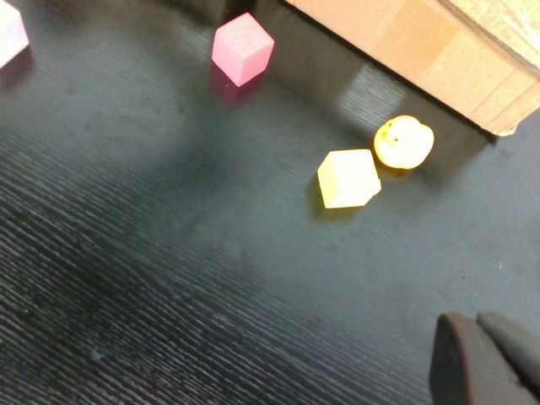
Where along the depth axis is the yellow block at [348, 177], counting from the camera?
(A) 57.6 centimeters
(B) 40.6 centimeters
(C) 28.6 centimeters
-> B
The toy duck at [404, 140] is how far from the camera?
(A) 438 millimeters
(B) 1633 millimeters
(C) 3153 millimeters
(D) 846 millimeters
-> A
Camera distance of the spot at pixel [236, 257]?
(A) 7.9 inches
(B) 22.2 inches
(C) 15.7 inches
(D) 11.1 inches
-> C
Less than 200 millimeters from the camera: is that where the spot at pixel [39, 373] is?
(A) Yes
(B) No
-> B
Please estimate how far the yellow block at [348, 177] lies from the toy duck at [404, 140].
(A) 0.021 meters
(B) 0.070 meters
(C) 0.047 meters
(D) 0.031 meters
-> B
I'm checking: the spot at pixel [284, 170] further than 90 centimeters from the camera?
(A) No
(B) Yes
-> A
